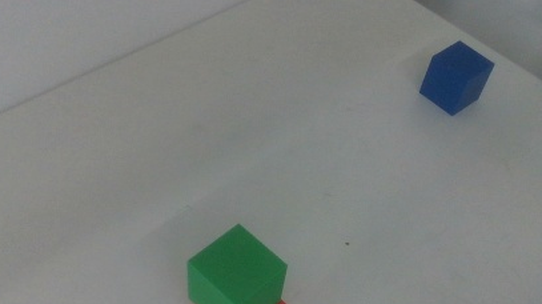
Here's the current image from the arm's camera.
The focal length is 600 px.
**To turn away from the blue cube at pixel x=460, y=67, should the wrist camera pan right or left?**
left

**Which of the green cube at pixel x=237, y=271 or the blue cube at pixel x=460, y=67 could the wrist camera touch with a longer straight move?**
the blue cube

**Which of the blue cube at pixel x=460, y=67 or the green cube at pixel x=237, y=271 could a straight wire from the camera reach using the shorter length?**
the green cube

**With a dark bar growing down from the image's top, would the green cube at pixel x=237, y=271 stay uncovered longer than the blue cube at pixel x=460, y=67?**
yes

